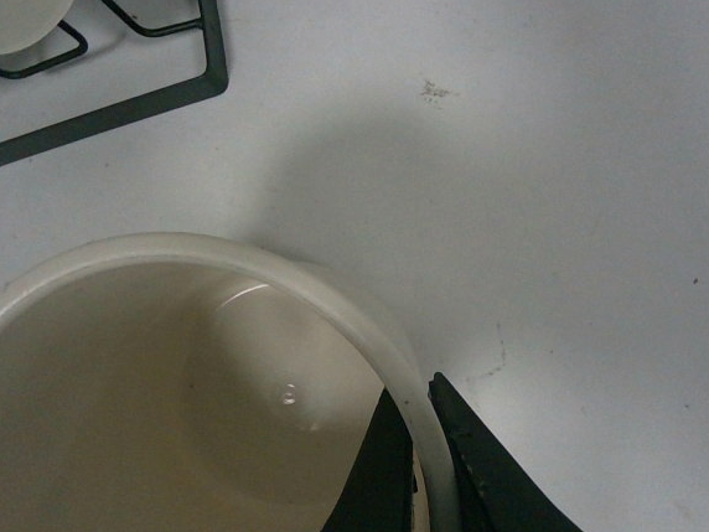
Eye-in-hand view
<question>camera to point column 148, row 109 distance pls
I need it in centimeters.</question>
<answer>19.9 cm or so.</answer>
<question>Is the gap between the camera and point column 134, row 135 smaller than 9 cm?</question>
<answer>no</answer>
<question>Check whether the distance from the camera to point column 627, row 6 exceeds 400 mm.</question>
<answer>no</answer>
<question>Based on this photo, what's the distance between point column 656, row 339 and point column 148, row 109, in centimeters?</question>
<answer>Roughly 20.2 cm in a straight line.</answer>
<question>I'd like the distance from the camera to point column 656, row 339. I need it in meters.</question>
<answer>It's 0.150 m away.</answer>
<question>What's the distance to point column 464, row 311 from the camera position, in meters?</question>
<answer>The camera is 0.164 m from point column 464, row 311.</answer>
